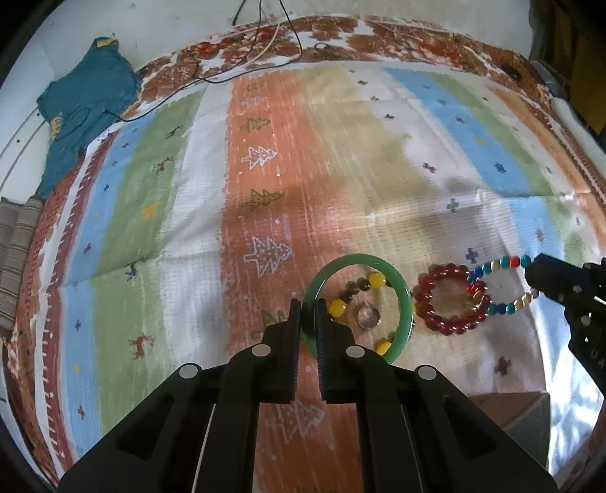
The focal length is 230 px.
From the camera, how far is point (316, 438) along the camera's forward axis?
0.129m

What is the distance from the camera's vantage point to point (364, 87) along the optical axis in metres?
0.323

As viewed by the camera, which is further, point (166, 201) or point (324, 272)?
point (166, 201)

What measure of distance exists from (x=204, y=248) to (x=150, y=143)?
26.9 centimetres

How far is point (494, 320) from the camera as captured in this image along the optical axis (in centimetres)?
15.6

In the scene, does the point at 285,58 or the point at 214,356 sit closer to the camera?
the point at 214,356

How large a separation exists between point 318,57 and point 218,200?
1.492 feet

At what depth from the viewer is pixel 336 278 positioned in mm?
189

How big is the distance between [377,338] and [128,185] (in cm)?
37.0

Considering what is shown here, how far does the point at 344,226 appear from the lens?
20.7 centimetres

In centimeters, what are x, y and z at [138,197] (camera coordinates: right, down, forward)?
(-22.6, -7.1, 24.6)

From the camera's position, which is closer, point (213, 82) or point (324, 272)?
point (324, 272)

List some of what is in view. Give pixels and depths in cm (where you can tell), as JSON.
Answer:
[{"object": "red bead bracelet", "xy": [451, 300]}, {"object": "striped cloth", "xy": [341, 171], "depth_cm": 23.6}, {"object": "green bangle", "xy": [402, 303]}, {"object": "small silver ring", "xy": [367, 317]}]

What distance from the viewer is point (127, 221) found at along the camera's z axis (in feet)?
0.750

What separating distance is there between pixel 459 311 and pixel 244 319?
7.16 inches

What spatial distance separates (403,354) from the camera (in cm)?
15.8

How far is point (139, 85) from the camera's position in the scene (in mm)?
424

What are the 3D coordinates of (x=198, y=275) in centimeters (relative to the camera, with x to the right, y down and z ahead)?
(-9.6, 2.2, 19.0)
